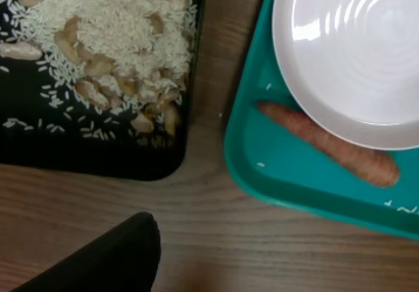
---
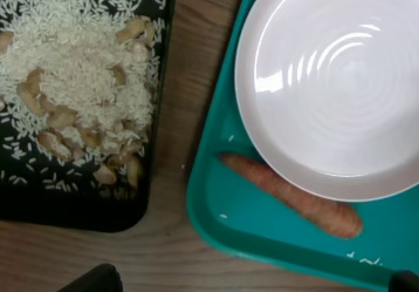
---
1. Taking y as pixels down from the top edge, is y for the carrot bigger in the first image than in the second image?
no
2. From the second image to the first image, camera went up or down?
down
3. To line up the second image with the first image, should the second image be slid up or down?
up
